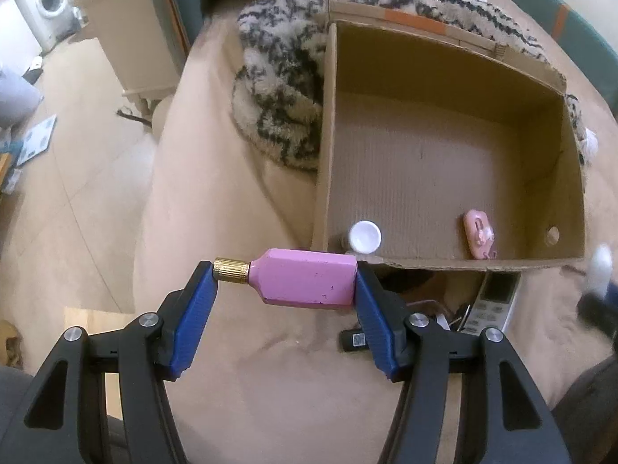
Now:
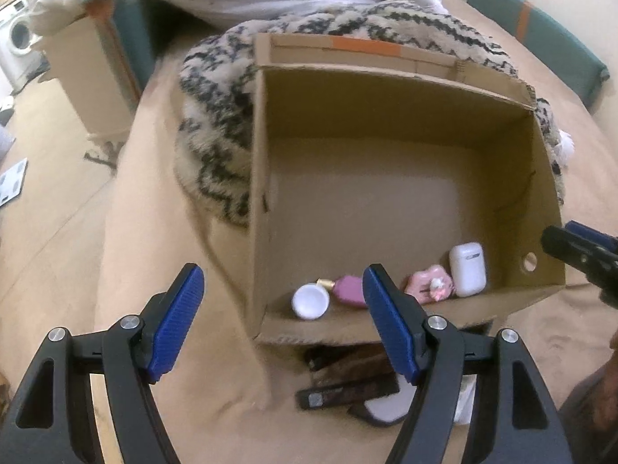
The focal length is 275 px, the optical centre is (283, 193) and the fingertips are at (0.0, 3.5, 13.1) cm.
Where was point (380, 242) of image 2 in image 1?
[425, 194]
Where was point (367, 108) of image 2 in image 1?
[421, 72]
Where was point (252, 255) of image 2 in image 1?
[324, 187]
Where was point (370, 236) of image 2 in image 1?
[417, 187]
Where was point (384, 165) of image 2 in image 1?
[430, 128]
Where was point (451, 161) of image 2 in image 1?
[489, 133]
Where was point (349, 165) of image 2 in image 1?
[399, 123]
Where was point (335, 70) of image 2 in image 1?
[398, 33]
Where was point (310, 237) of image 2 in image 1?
[362, 182]
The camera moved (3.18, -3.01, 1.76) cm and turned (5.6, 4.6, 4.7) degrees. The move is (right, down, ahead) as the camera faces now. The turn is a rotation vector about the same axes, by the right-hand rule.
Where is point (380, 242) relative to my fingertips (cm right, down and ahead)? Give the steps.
In image 1: (425, 194)
Lens distortion: too large to triangulate
Depth ≈ 25.5 cm
Right of the camera ≈ 9.5 cm
Down from the camera ≈ 4.8 cm
From the fingertips = (right, down, depth) - fingertips = (9.5, 4.8, 25.5) - (0.0, 3.5, 13.1) = (9.5, 1.3, 12.4) cm
Is that point where the fingertips would close? no
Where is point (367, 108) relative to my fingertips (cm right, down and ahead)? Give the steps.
In image 1: (421, 72)
Lens distortion: too large to triangulate
Depth ≈ 23.3 cm
Right of the camera ≈ 7.6 cm
Down from the camera ≈ -7.7 cm
From the fingertips = (right, down, depth) - fingertips = (7.6, -7.7, 23.3) - (0.0, 3.5, 13.1) = (7.6, -11.2, 10.2) cm
Is that point where the fingertips would close? no
